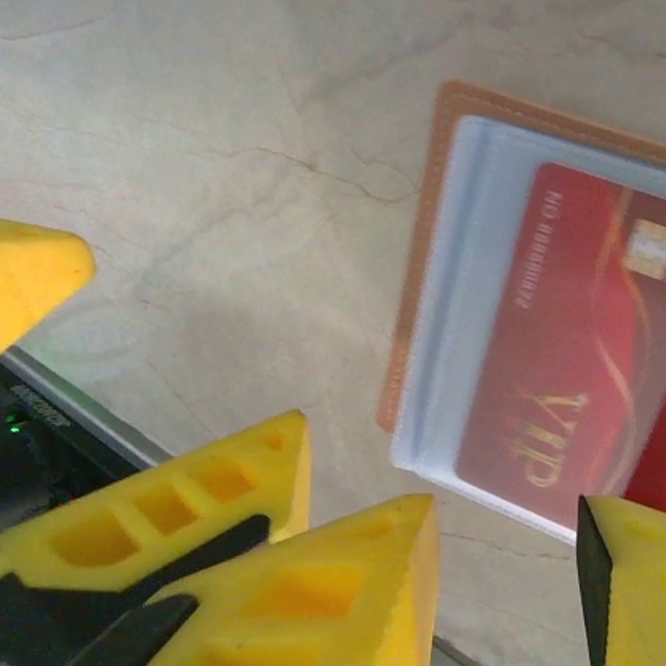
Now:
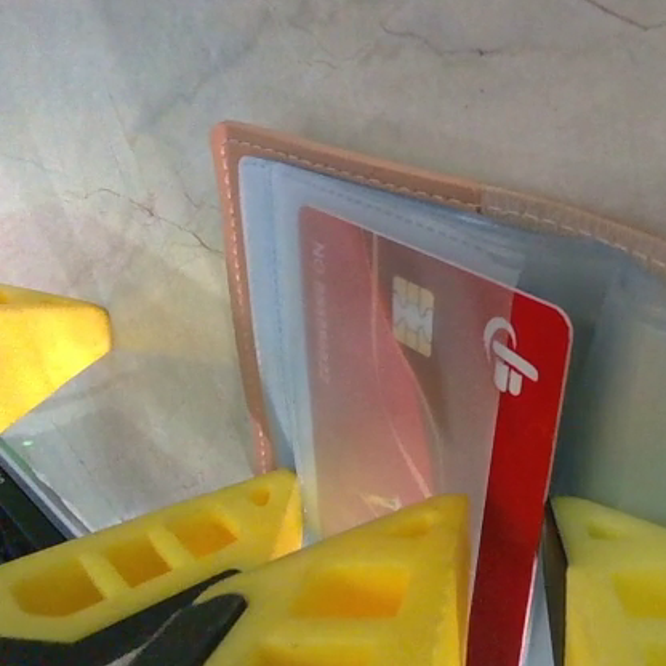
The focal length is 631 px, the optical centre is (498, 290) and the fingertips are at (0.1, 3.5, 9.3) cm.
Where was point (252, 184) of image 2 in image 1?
[469, 140]
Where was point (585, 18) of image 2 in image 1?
out of view
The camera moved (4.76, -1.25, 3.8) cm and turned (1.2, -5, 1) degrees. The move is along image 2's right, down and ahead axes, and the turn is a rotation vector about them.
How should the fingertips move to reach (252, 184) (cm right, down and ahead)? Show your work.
In image 1: (469, 140)
Lens distortion: small
With the camera's turn undone = (469, 140) rotated by (-1.2, 5, -1) degrees = (522, 154)
Parallax in x = 522 − 252 = 270 px
Pixels from centre = 522 − 498 = 24 px
Depth = (focal length × move right − pixels from centre × move ahead) ÷ parallax = (631 × 4.76 − 24 × 3.8) ÷ 270 = (3003.56 − 91.2) ÷ 270 = 2912.36 ÷ 270 = 10.8 cm
Right of the camera = (x − centre x) × depth ÷ focal length = (252 − 498) × 10.8 ÷ 631 = -4.2 cm
Down from the camera = (y − centre y) × depth ÷ focal length = (184 − 290) × 10.8 ÷ 631 = -1.8 cm
From the fingertips = (right, down, depth) − fingertips = (-4.2, -1.8, 10.8) − (0.1, 3.5, 9.3) = (-4.3, -5.3, 1.5) cm
Between the fingers? no
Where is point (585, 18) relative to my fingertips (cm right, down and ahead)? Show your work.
In image 1: out of view, so can't triangulate
Estimated depth ≈ 8.2 cm
Right of the camera = (x − centre x) × depth ÷ focal length = (585 − 498) × 8.2 ÷ 631 = 1.1 cm
Down from the camera = (y − centre y) × depth ÷ focal length = (18 − 290) × 8.2 ÷ 631 = -3.5 cm
From the fingertips = (right, down, depth) − fingertips = (1.1, -3.5, 8.2) − (0.1, 3.5, 9.3) = (1.0, -7.0, -1.1) cm
Between the fingers? no
